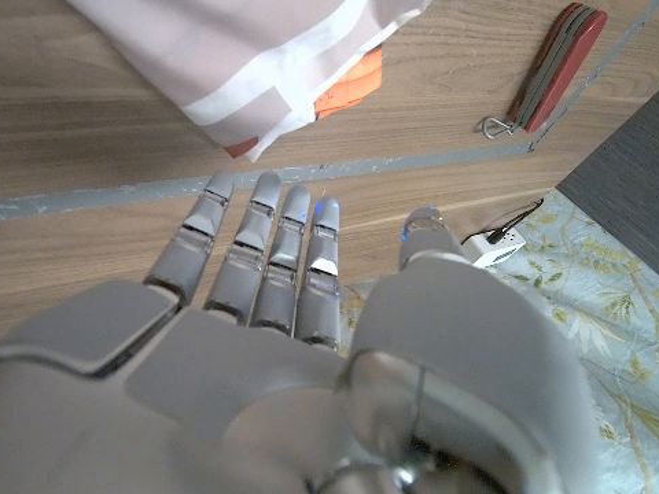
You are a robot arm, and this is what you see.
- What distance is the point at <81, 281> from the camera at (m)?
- 0.275 meters
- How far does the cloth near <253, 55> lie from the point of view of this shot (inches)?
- 6.4 inches
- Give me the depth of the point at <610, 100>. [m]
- 0.480 meters
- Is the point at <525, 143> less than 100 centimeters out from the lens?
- Yes
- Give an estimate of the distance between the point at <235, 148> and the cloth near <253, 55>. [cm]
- 6.2 centimeters
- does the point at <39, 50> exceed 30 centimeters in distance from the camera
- No
